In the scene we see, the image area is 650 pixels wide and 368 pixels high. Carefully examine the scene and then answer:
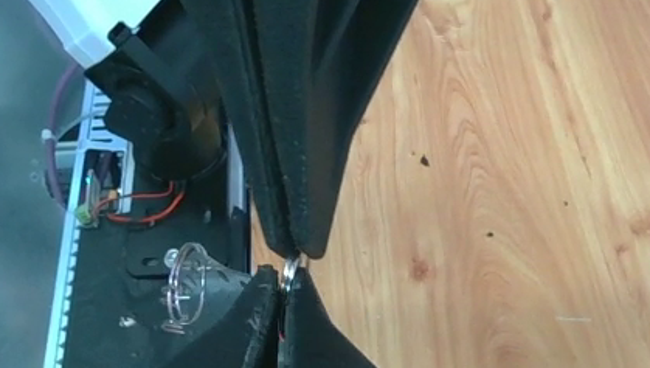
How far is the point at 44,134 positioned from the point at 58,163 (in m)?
0.026

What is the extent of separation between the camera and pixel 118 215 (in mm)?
474

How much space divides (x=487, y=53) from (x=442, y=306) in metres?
0.230

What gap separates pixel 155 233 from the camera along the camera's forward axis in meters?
0.465

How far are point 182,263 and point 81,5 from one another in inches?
7.04

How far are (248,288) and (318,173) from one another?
2.6cm

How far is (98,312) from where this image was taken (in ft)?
1.436

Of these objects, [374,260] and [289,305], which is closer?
[289,305]

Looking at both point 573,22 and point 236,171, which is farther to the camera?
point 573,22

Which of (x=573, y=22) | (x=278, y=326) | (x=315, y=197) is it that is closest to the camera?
(x=278, y=326)

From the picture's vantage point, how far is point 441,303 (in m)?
0.444

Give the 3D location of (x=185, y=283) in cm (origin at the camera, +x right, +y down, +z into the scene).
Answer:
(-9.4, 6.7, 44.4)

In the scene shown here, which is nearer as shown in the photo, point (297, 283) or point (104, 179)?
point (297, 283)

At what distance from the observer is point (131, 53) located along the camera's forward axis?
36.1 centimetres

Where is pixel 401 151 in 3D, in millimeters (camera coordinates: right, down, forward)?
(57, -24, 508)

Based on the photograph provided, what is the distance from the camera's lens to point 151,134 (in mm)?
405

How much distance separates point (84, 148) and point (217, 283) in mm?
161

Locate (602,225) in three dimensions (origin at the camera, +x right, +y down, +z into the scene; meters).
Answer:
(0.196, 0.030, 0.474)

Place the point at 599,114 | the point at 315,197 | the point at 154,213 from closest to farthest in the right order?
the point at 315,197 < the point at 154,213 < the point at 599,114

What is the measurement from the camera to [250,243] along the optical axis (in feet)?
1.544

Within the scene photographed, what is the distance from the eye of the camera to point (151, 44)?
0.372 m

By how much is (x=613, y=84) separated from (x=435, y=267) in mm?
224

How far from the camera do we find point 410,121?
52.4 centimetres
